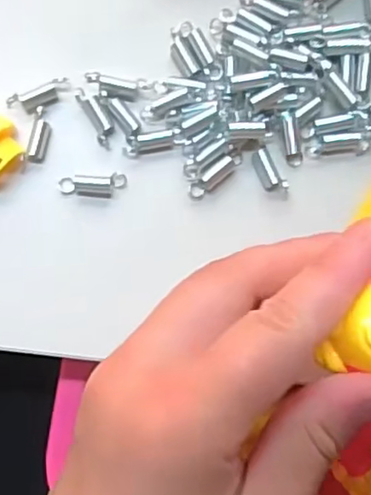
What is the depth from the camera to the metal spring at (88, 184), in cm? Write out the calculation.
Edge pixels: (58, 187), (126, 183)
Actual size across the view ≈ 2.9 cm
Size in the image = √((126 − 58)² + (187 − 183)²) = 68 px
Focal length ≈ 600 px
Distance from the camera = focal length × actual size / size in the image = 600 × 2.9 / 68 = 25.6 cm
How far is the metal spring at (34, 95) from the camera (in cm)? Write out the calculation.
Edge pixels: (8, 107), (69, 84)
Actual size across the view ≈ 2.7 cm
Size in the image = √((69 − 8)² + (107 − 84)²) = 65 px
Distance from the camera = focal length × actual size / size in the image = 600 × 2.7 / 65 = 24.9 cm
